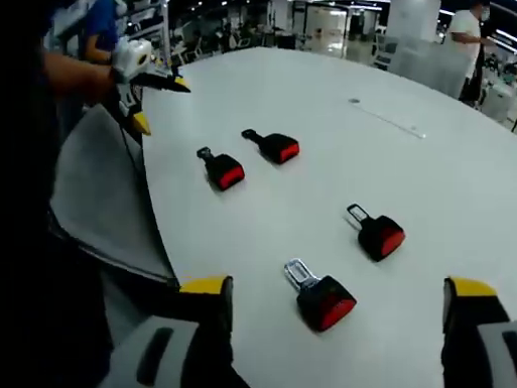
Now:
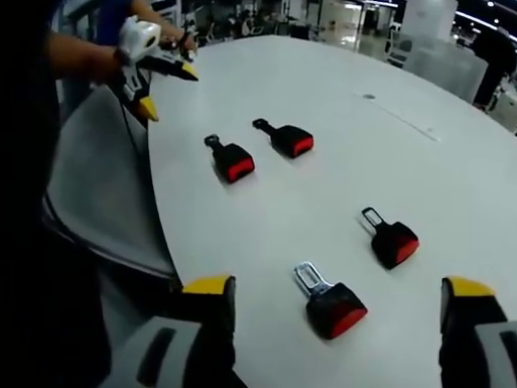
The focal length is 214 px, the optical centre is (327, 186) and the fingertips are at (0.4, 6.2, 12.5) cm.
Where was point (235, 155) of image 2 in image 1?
[226, 165]
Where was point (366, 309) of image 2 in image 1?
[355, 300]
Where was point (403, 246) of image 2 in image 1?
[389, 238]
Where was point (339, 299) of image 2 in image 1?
[327, 292]
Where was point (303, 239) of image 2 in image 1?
[292, 238]
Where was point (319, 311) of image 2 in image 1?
[309, 304]
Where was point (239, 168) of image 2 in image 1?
[230, 176]
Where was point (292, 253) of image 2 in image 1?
[283, 251]
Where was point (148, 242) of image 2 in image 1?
[148, 249]
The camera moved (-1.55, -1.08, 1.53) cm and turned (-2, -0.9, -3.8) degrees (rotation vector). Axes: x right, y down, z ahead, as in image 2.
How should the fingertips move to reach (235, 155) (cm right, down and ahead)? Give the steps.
Same point in image 1: (226, 165)
Lens distortion: small
Corrected for the turn = (226, 165) rotated by (2, 0.9, 3.8) degrees = (231, 151)
Disparity in x = 231 - 235 = -4 px, too small to triangulate
Depth: about 30.6 cm
Right of the camera: about -14.2 cm
Down from the camera: about -4.7 cm
From the fingertips = (right, down, depth) - fingertips = (-14.2, -4.7, 30.6) - (0.4, 6.2, 12.5) = (-14.6, -10.9, 18.1) cm
Is that point where the fingertips would close? no
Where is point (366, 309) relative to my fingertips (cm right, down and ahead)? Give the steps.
Same point in image 1: (355, 300)
Lens distortion: too large to triangulate
Depth: about 18.8 cm
Right of the camera: about 3.9 cm
Down from the camera: about 12.5 cm
From the fingertips = (right, down, depth) - fingertips = (3.9, 12.5, 18.8) - (0.4, 6.2, 12.5) = (3.5, 6.3, 6.3) cm
Is that point where the fingertips would close? no
